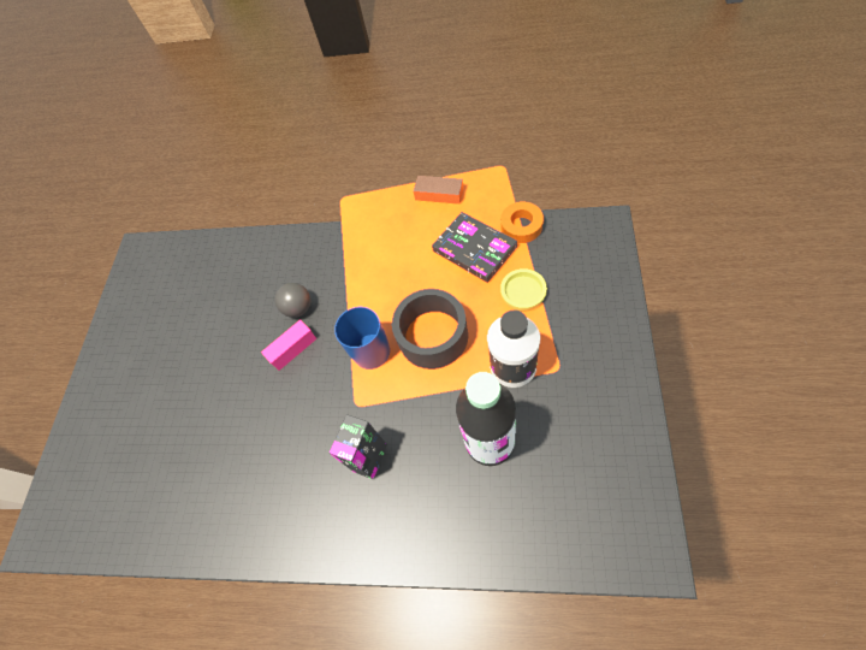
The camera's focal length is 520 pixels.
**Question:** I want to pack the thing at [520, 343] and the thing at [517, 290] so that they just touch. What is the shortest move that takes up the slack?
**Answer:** 5.0 cm.

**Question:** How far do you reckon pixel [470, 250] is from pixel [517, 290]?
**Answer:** 8.9 cm.

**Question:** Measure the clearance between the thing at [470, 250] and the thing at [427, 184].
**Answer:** 2.7 cm.

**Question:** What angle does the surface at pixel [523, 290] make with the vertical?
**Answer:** 90°.

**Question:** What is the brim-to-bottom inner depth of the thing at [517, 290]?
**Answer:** 1.1 cm.

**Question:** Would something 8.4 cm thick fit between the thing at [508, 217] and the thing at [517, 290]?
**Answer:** No.

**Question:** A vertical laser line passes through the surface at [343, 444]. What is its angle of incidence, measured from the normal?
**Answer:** 0°.

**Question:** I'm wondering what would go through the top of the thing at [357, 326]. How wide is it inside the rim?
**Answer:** 5.5 cm.

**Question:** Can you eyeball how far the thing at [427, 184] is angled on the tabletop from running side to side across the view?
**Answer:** 13°.

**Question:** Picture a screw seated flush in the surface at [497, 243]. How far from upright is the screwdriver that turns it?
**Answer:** 0°.

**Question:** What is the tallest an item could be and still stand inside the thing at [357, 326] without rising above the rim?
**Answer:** 7.3 cm.

